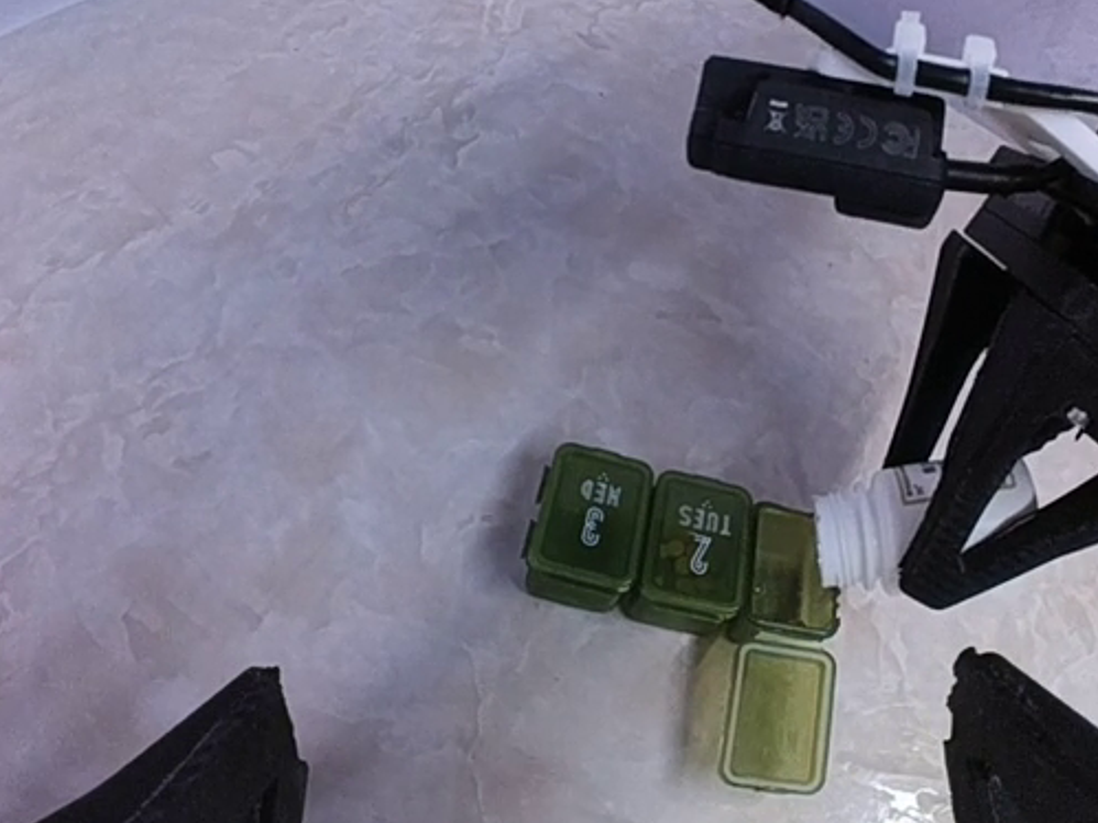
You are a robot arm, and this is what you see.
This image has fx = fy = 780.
**Question:** Suppose two copies of the white ribbed plastic bottle at pixel (865, 524) slid sideways at the same speed in opposite directions. Which way, right or left, is the one that exits the photo first going?
**Answer:** Right

**Question:** If the white ribbed plastic bottle at pixel (865, 524) were dragged vertically to the bottom of the photo, would the bottom-left quarter contain it?
**Answer:** No

